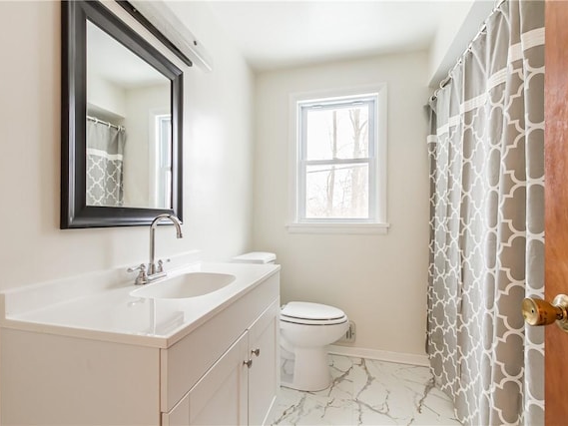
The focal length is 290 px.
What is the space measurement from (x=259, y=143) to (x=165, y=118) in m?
1.22

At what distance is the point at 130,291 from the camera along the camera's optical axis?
1.04m

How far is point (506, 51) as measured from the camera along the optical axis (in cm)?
120

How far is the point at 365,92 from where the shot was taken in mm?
2332

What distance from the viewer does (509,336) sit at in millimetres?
1091

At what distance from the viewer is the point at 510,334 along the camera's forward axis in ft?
3.57

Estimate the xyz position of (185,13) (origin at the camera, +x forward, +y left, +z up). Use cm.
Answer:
(154, 52, 105)

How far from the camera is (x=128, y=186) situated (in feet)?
3.89

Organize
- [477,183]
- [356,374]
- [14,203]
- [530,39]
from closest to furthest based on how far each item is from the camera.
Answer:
[14,203]
[530,39]
[477,183]
[356,374]

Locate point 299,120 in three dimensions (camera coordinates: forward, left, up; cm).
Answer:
(254, -13, 80)

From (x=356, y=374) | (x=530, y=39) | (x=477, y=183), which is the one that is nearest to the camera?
(x=530, y=39)

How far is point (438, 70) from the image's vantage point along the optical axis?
6.47ft

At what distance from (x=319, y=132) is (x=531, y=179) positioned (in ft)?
5.76

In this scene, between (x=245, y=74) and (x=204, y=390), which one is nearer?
(x=204, y=390)

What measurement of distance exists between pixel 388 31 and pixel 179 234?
6.29 feet

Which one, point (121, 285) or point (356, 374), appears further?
point (356, 374)

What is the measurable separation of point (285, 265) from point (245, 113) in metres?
1.29

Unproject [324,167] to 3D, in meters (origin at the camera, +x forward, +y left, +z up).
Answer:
(2.51, -0.34, 0.39)

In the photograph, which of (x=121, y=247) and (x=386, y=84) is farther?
(x=386, y=84)

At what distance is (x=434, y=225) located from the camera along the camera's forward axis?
2.08 meters

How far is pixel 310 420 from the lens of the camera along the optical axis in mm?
1604

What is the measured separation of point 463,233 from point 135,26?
1.84m

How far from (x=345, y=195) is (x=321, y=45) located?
3.75 feet
